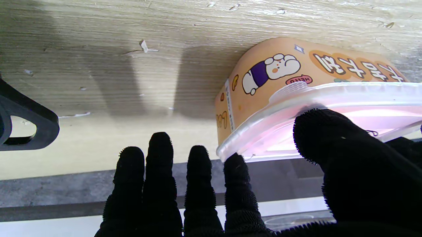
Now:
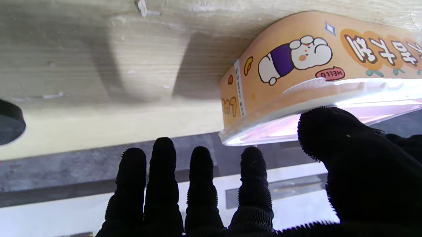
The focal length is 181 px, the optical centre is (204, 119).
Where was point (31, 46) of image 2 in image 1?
[71, 75]
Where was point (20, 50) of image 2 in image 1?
[63, 78]
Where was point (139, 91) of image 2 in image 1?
[149, 112]
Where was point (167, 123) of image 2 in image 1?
[177, 146]
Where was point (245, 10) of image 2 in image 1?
[221, 45]
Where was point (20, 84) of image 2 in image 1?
[60, 104]
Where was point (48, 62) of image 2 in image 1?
[81, 87]
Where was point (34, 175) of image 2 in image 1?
[59, 192]
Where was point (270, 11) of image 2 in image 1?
[242, 45]
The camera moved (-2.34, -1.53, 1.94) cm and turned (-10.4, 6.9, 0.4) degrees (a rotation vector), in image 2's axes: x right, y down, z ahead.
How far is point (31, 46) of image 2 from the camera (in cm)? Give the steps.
In image 1: (71, 75)
Lens distortion: small
Without the rotation = (71, 75) rotated by (10.4, -6.9, -0.4) degrees = (22, 32)
Parallax in y = 32 - 46 = -14 px
Pixels from centre = 32 - 119 = -87 px
Depth = (focal length * move down - pixels from centre * move ahead) / parallax = (181 * (-1.53) - (-87) * 1.94) / (-14) = (-276.93 - (-168.78)) / (-14) = -108.15 / (-14) = 7.7 cm
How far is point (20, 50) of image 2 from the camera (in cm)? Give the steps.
In image 1: (63, 78)
Lens distortion: too large to triangulate
Depth by eye ≈ 8.7 cm
